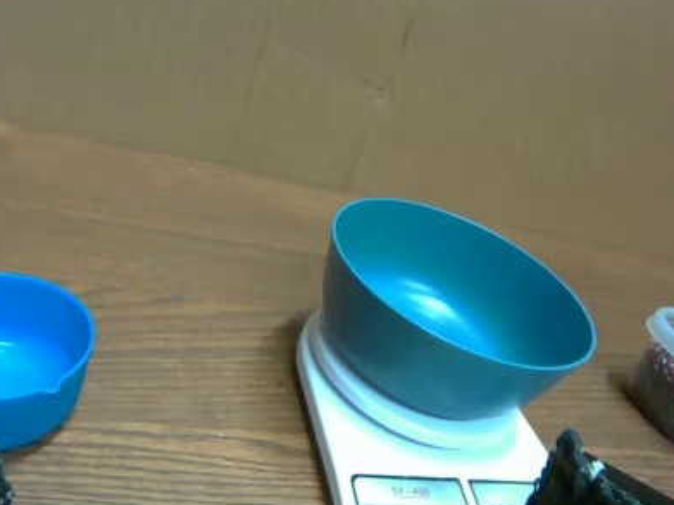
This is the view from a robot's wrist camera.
Input: Is the spot at x=180, y=438 farther from the camera than the spot at x=619, y=305?
Output: no
Input: I want to know how far the spot at x=369, y=352 is from the camera. Use a full sentence.
Output: The estimated depth of the spot at x=369, y=352 from the camera is 30.5 centimetres.
Input: does the spot at x=643, y=205 exceed 100 centimetres in distance from the camera
Output: no
